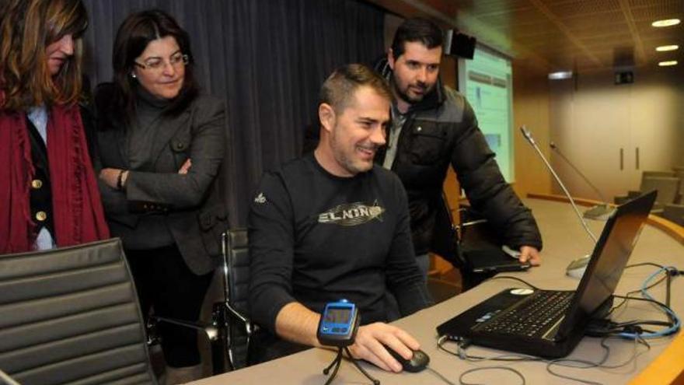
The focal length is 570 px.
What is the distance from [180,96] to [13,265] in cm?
85

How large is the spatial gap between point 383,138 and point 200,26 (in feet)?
5.77

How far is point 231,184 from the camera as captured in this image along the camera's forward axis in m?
3.22

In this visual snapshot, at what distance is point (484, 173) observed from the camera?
2.26 metres

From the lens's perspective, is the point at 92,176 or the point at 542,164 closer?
the point at 92,176

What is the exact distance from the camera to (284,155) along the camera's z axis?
11.8 feet

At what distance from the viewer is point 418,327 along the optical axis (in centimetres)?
140

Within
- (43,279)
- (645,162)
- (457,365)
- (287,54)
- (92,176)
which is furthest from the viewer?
(645,162)

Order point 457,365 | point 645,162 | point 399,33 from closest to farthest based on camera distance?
point 457,365 → point 399,33 → point 645,162

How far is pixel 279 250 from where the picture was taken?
1530 millimetres

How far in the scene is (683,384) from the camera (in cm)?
100

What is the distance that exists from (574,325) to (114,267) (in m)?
1.11

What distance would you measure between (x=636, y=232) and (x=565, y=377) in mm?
492

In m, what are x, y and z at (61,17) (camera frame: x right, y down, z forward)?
(-0.82, -0.51, 1.66)

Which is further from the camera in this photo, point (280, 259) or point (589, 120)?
point (589, 120)

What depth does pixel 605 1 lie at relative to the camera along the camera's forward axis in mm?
4137

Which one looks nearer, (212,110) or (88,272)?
(88,272)

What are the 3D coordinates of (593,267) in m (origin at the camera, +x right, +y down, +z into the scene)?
(0.47, 0.14, 1.06)

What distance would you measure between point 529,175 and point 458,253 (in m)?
7.09

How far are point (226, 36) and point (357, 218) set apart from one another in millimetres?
1927

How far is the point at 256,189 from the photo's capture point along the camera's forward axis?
1.66m

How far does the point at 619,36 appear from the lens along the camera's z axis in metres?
5.77

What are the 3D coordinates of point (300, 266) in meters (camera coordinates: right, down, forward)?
(-0.12, 0.21, 1.64)
